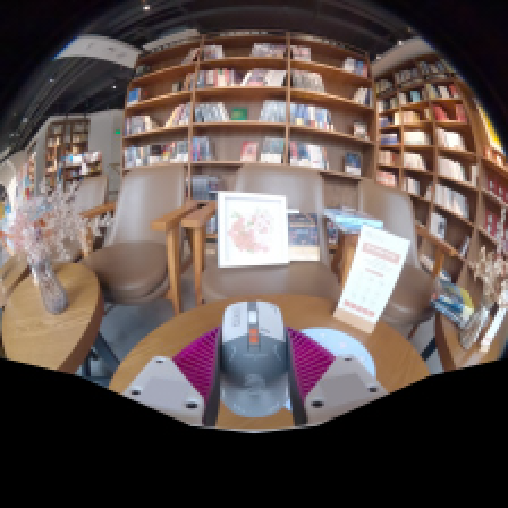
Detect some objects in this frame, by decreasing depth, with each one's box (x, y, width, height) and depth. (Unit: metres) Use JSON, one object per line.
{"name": "book", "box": [240, 141, 19, 20], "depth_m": 1.772}
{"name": "book", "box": [345, 152, 16, 25], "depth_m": 1.622}
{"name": "book", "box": [231, 107, 16, 13], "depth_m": 1.552}
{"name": "brown leather chair", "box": [181, 166, 159, 138], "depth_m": 0.911}
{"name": "book", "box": [288, 213, 32, 48], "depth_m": 0.865}
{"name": "white framed floral picture", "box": [218, 190, 70, 78], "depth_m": 0.788}
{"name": "brown leather chair", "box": [82, 166, 115, 147], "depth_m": 0.742}
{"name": "brown leather chair", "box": [358, 179, 75, 157], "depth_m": 0.591}
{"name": "light blue round mat", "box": [302, 329, 74, 47], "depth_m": 0.341}
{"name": "white menu sign", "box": [333, 227, 77, 106], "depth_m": 0.317}
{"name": "round wooden side table", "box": [109, 295, 320, 134], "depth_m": 0.257}

